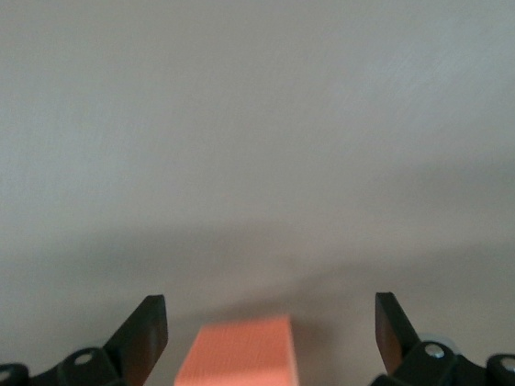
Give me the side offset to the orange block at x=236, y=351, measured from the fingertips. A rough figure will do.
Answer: Left: 2 cm
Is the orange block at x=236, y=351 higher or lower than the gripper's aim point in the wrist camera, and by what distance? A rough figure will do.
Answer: Down: 5 cm
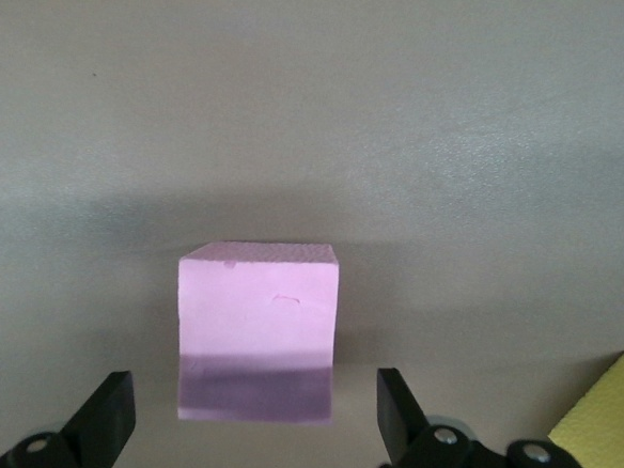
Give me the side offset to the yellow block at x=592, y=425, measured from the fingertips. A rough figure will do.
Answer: Right: 16 cm
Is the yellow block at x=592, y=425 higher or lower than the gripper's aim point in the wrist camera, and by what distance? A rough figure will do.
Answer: Down: 4 cm
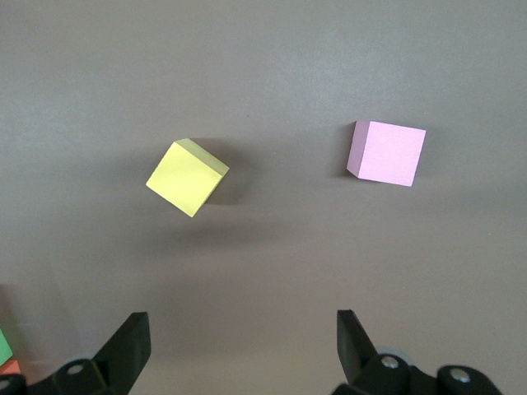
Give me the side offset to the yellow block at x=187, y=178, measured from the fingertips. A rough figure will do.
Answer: Left: 7 cm
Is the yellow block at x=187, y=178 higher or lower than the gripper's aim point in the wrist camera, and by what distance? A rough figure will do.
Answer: Up: 6 cm
